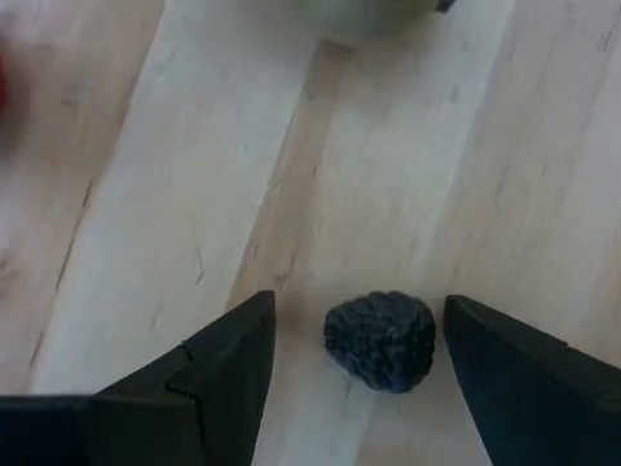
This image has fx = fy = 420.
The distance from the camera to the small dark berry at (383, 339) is 9 cm.
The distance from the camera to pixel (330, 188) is 11 cm.
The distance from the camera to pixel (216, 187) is 11 cm.
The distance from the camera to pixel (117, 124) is 11 cm.
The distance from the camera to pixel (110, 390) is 6 cm.
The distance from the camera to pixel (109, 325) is 11 cm.
